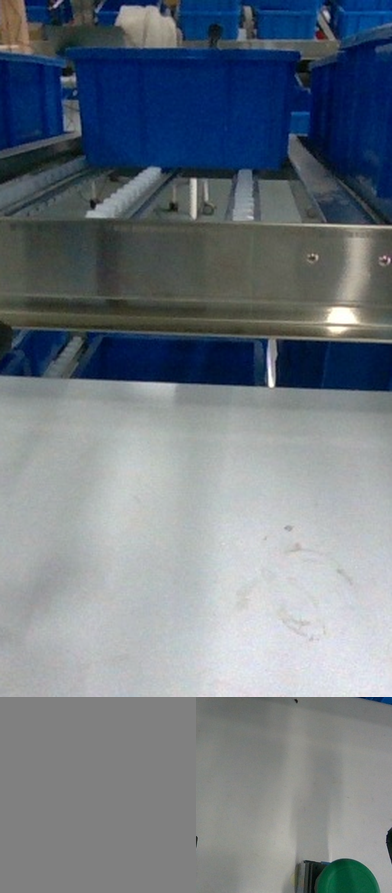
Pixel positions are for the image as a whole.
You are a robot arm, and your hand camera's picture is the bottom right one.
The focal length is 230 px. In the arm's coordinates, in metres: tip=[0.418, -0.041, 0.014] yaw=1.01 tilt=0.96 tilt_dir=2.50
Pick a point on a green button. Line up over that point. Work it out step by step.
Green button: pixel (348, 889)
Spot straight below the gripper: (265, 858)
Error right in the picture ≈ 0.040 m
Error up in the picture ≈ -0.022 m
Picture right, in the arm's axes = (cos(yaw), sin(yaw)) = (cos(1.01), sin(1.01)) = (0.532, 0.847)
Picture up, in the arm's axes = (-sin(yaw), cos(yaw)) = (-0.847, 0.532)
Move = error right × picture right + error up × picture up = 0.040 × (0.532, 0.847) + (-0.022) × (-0.847, 0.532) = (0.040, 0.022) m
Target = tip + move = (0.418, -0.041) + (0.040, 0.022) = (0.458, -0.019) m
Distance to move = √(0.040² + 0.022²) = 0.046 m
Lined up to begin with (within 0.02 m)? 0.046 ≥ 0.02, so no
